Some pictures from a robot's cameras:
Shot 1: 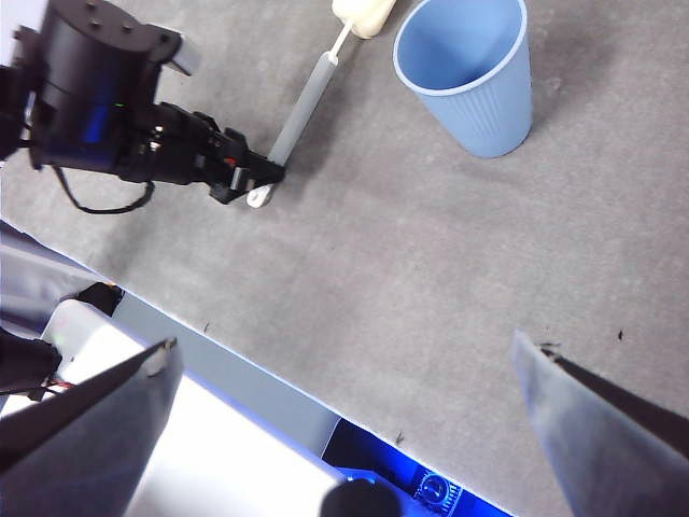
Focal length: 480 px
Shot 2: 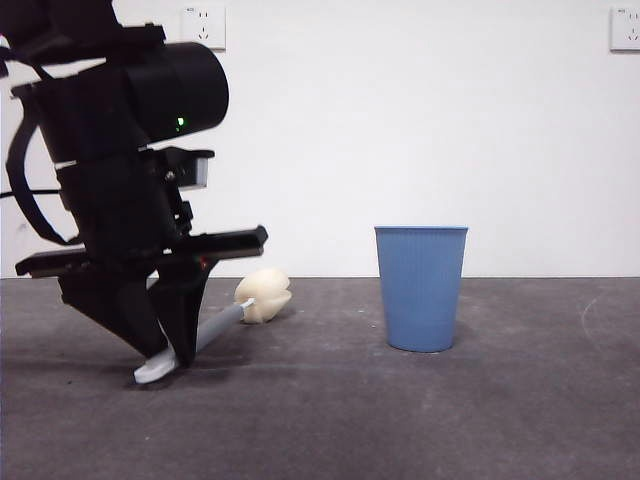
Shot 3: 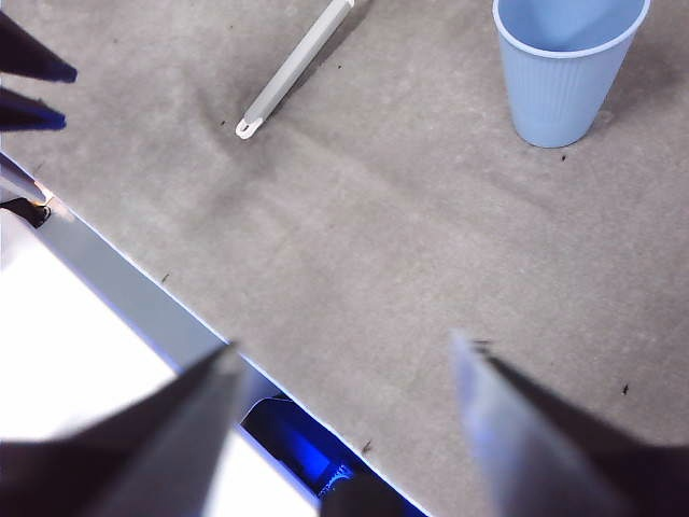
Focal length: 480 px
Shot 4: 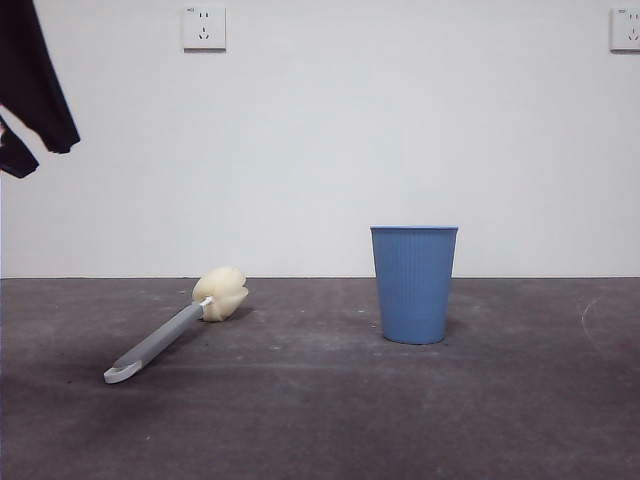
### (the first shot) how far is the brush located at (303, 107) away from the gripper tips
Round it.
39 cm

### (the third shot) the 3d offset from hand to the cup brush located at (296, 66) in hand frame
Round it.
Left by 5 cm; up by 7 cm; forward by 37 cm

